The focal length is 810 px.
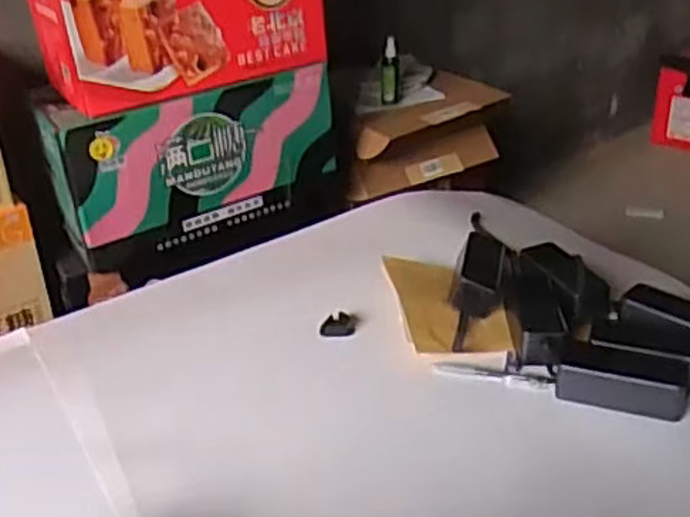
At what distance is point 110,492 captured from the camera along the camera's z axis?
796 mm

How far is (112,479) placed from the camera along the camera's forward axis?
813 millimetres

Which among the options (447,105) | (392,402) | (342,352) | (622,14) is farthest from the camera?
(622,14)

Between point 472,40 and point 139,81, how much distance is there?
100.7 centimetres

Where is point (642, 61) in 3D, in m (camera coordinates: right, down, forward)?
(0.909, -0.601, 2.447)

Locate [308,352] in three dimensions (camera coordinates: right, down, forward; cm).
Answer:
(-4.4, 11.5, 98.5)

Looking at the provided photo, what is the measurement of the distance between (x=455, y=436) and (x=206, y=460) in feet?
0.844

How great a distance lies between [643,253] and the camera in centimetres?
210.6

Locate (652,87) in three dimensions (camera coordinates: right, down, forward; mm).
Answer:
(953, -531, 2484)

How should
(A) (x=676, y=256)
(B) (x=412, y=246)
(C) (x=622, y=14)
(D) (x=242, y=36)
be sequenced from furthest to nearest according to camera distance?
(C) (x=622, y=14), (A) (x=676, y=256), (D) (x=242, y=36), (B) (x=412, y=246)

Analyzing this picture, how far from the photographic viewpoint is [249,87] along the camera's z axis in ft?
4.493

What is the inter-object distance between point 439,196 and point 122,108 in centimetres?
52.7

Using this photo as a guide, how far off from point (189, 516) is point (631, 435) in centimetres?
43.9

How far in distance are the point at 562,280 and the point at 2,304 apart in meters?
0.915

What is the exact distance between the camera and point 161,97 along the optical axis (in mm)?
1298

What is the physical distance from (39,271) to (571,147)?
5.373 feet

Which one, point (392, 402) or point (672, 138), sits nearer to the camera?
point (392, 402)

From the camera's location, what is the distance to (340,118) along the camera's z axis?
1.726 m

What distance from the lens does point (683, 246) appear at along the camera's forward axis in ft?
6.902

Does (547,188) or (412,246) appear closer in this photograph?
(412,246)

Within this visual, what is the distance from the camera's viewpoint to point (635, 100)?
8.204 ft

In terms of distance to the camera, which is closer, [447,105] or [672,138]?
[447,105]

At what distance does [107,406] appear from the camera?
36.08 inches
